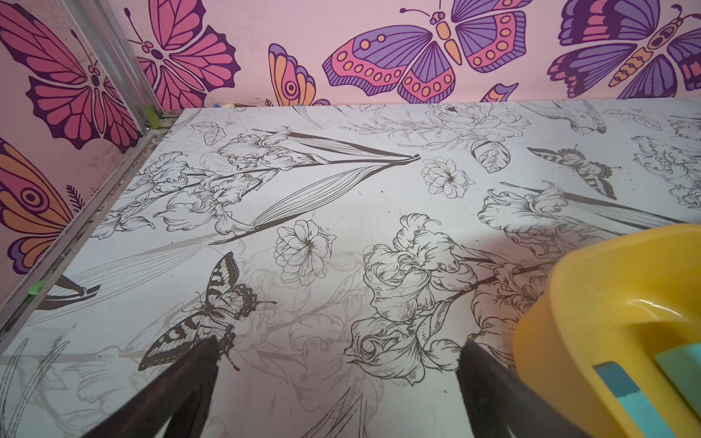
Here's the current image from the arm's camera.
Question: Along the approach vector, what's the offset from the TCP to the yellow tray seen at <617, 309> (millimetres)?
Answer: 69 millimetres

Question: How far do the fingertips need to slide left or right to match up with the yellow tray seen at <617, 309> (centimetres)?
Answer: right by 20.0 centimetres

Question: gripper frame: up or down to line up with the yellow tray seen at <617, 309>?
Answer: down

